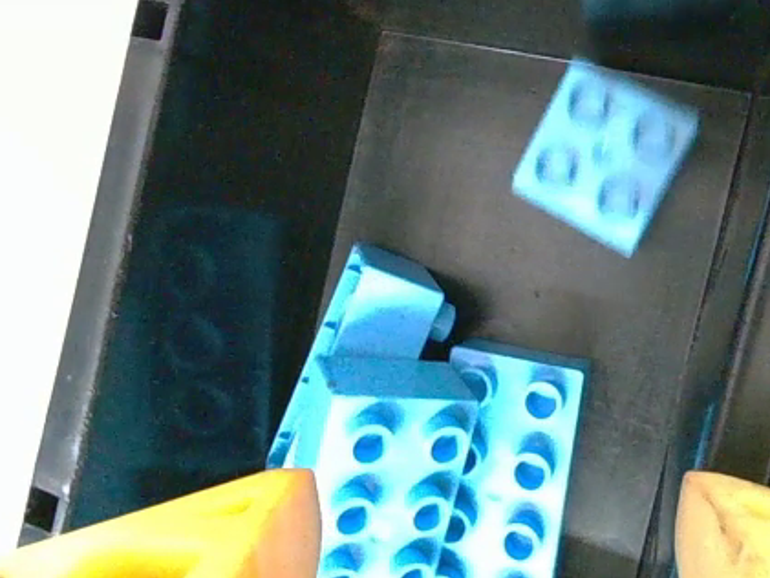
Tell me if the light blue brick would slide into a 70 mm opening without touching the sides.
Yes
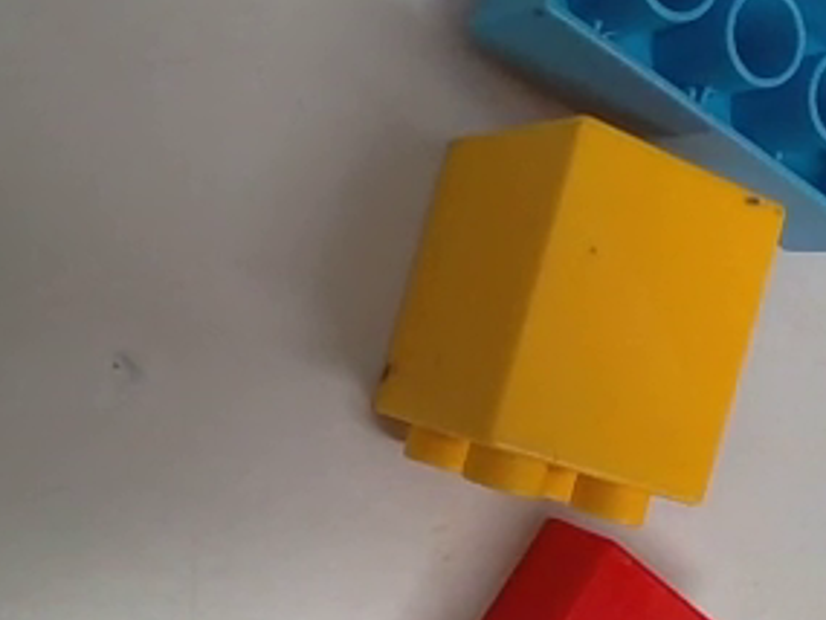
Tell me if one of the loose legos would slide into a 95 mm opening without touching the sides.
Yes
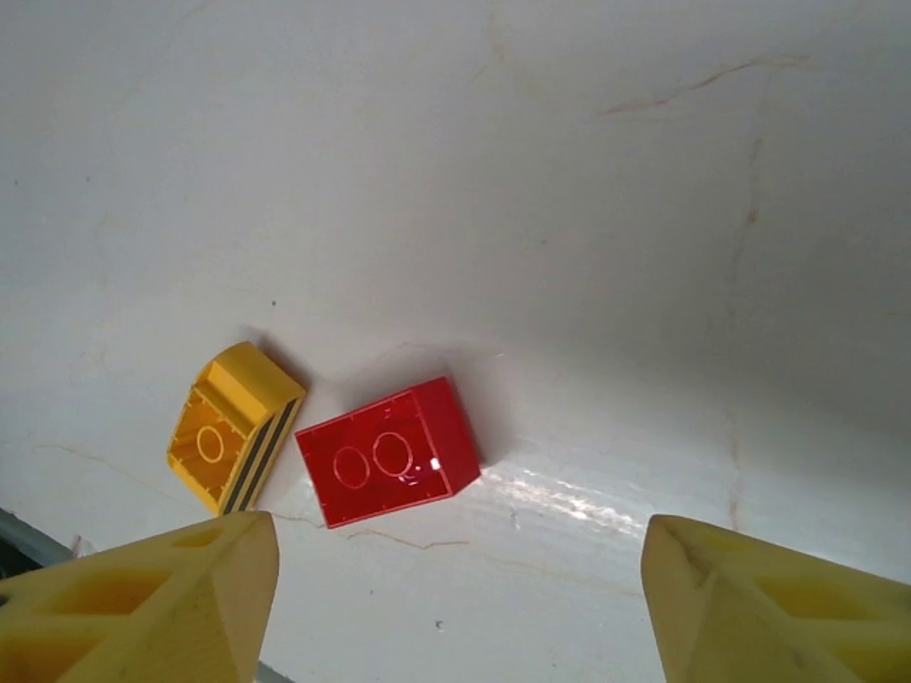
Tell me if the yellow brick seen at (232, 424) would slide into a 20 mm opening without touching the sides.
No
